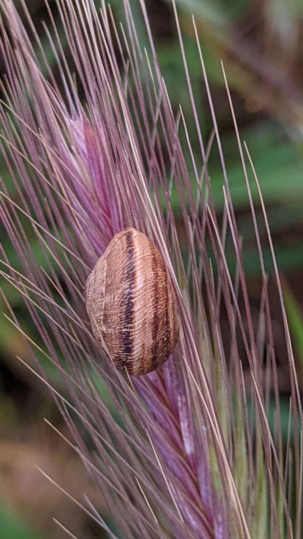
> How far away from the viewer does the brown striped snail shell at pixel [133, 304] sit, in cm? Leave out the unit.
6.5
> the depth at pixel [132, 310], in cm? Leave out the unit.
6.5
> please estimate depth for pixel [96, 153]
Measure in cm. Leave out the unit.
7.0
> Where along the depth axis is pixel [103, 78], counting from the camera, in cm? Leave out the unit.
6.5
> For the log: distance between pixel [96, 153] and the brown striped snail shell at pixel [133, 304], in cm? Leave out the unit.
1.6
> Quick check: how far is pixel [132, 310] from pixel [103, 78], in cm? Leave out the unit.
2.3
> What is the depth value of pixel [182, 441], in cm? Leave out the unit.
6.9
